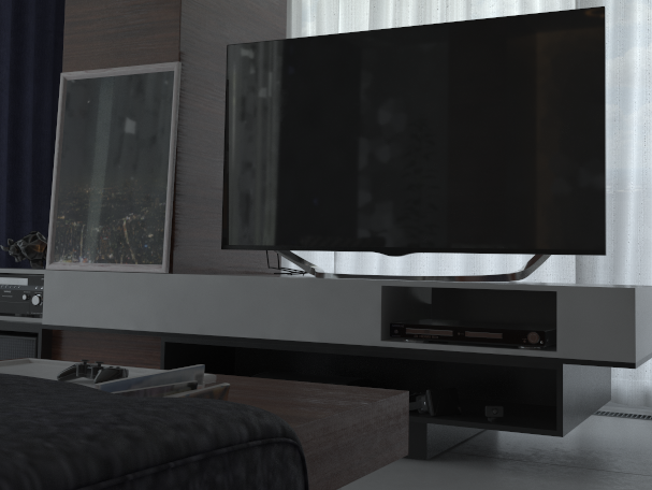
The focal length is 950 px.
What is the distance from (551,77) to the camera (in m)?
2.77

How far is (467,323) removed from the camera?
281cm

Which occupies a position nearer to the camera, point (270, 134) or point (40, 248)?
point (270, 134)

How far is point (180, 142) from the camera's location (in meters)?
3.13

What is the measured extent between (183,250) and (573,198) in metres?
1.25

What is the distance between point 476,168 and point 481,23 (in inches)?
17.2

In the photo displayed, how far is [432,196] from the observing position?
2.90 meters

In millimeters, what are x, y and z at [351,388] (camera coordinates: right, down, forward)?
(40, 230, 1552)

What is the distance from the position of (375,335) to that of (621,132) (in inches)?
68.7

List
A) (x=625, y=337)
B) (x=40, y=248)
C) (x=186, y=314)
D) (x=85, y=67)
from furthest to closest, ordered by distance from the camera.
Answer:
(x=40, y=248) → (x=85, y=67) → (x=186, y=314) → (x=625, y=337)

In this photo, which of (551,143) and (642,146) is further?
(642,146)

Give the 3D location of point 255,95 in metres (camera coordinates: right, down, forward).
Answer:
(-0.24, -0.50, 3.16)

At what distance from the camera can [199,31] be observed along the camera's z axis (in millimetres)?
3224

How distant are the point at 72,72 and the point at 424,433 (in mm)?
1720

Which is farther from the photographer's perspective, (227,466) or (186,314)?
(186,314)

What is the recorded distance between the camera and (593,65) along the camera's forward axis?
8.93ft

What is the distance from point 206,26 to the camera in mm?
3269

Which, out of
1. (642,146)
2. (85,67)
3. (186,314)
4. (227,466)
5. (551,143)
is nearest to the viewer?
(227,466)

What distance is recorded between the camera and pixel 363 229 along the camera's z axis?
9.80 feet

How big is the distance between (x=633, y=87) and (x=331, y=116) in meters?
1.58

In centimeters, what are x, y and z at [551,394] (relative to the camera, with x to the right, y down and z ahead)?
(69, 46, 300)

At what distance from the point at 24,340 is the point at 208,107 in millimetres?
1039

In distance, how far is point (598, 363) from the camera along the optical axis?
250 cm
